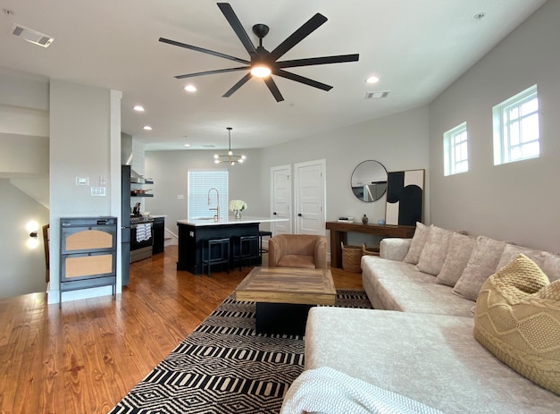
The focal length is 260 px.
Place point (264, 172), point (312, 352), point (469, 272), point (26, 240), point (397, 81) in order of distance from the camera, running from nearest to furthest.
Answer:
point (312, 352), point (469, 272), point (397, 81), point (26, 240), point (264, 172)

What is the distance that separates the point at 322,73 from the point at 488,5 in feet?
5.00

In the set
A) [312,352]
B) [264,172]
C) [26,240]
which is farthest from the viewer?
[264,172]

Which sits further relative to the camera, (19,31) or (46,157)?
(46,157)

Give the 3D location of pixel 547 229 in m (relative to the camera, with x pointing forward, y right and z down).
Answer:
(2.00, 2.05, 0.17)

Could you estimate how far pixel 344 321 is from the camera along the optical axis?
5.11 ft

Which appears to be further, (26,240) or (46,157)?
(26,240)

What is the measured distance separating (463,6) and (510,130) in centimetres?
125

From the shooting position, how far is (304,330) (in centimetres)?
237

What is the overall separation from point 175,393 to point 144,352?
0.65 m

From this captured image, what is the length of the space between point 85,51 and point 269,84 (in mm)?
1894

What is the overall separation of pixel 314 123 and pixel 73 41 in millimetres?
3759

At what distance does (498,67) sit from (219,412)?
3.67 meters

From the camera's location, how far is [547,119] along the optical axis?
6.44ft

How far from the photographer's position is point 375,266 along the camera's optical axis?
118 inches

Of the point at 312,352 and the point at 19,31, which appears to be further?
the point at 19,31

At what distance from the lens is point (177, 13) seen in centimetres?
209

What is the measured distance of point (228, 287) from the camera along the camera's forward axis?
381 cm

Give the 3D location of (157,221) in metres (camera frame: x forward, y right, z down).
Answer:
(6.53, -3.06, 0.36)

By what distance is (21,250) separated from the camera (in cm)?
484

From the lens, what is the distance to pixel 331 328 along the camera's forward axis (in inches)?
57.5

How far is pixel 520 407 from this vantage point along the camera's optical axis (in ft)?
3.00

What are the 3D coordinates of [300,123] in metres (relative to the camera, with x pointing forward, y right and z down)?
(5.13, 0.41, -1.64)
